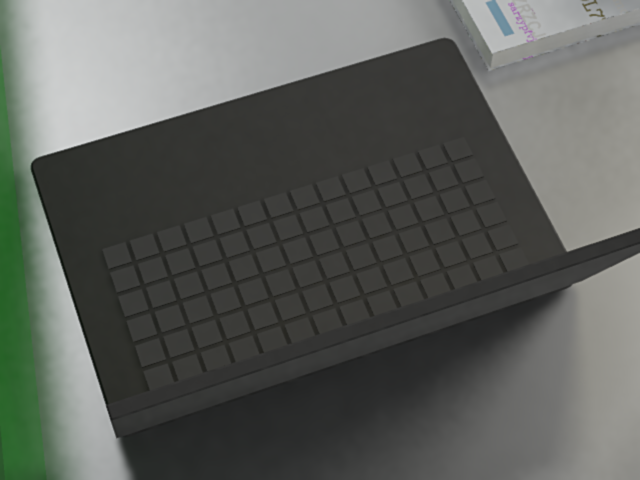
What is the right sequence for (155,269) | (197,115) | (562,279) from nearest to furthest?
1. (562,279)
2. (155,269)
3. (197,115)

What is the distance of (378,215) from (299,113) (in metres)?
0.10

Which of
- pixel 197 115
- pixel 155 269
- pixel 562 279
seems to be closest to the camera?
pixel 562 279

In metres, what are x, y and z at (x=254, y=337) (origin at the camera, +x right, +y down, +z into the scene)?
(-0.042, 0.063, 0.876)

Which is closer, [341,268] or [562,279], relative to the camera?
[562,279]

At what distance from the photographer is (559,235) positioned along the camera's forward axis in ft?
3.05

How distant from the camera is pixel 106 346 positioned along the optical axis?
2.861 ft

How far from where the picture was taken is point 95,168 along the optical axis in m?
0.94

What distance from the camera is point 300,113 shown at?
96.5 centimetres

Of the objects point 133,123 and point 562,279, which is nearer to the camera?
point 562,279

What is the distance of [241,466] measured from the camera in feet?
2.77

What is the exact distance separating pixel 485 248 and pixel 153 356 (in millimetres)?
231

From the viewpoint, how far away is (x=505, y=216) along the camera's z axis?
924 millimetres

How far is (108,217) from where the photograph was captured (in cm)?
92.0

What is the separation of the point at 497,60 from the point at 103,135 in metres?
0.29

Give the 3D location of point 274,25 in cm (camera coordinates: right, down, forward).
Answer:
(-3.4, -16.1, 102.0)

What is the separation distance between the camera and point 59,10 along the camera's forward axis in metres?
1.02

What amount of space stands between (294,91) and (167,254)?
158 mm

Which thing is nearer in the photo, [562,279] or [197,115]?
[562,279]

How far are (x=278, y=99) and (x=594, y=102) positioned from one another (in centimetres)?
22.9

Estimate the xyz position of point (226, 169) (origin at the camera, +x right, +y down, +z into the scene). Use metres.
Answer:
(-0.065, -0.049, 0.941)

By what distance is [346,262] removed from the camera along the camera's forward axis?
2.968 feet

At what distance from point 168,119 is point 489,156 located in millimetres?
227
